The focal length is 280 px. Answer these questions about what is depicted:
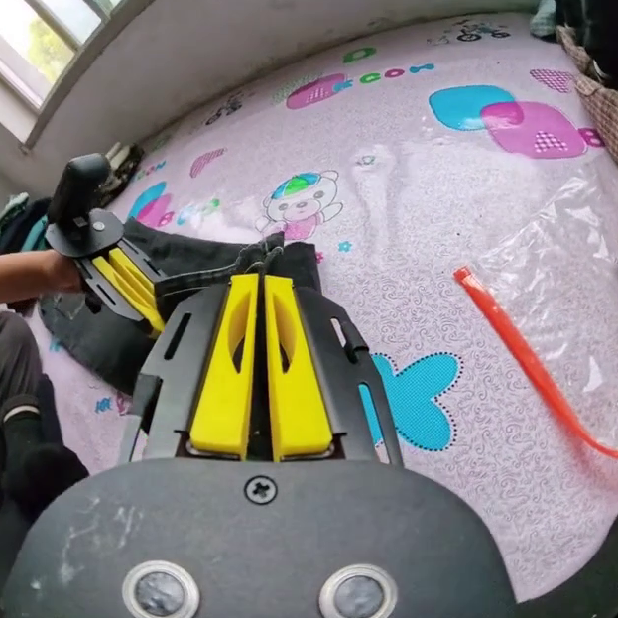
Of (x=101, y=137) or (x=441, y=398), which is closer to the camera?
(x=441, y=398)

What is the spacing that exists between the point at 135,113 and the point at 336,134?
115.9 centimetres

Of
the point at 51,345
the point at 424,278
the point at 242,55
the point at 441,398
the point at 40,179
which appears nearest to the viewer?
the point at 441,398

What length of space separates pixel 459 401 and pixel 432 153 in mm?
342

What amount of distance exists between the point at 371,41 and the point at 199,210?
2.583ft

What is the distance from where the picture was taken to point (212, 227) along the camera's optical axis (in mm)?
496

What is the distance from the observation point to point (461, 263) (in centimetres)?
29.0

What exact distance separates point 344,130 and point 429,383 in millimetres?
458

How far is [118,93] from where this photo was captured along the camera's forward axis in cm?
83.8

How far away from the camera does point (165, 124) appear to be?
1020 millimetres

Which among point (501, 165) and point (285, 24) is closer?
point (501, 165)

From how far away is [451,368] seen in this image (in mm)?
254

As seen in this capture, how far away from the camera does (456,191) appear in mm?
326

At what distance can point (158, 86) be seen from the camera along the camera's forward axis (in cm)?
84.2

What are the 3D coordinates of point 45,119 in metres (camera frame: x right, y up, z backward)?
(-1.462, 1.041, -0.859)

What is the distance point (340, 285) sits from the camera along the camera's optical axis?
0.34 metres

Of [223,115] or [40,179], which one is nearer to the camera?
[223,115]

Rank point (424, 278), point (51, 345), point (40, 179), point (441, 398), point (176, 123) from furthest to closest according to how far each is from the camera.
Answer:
point (40, 179), point (176, 123), point (51, 345), point (424, 278), point (441, 398)

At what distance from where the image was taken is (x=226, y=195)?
0.53m

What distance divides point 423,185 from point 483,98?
264 millimetres

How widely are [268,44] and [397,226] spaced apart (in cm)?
95.4

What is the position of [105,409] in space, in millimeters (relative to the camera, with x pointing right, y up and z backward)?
(-352, -193, -401)

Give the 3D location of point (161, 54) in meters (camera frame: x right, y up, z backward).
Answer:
(-0.556, 1.012, -0.706)
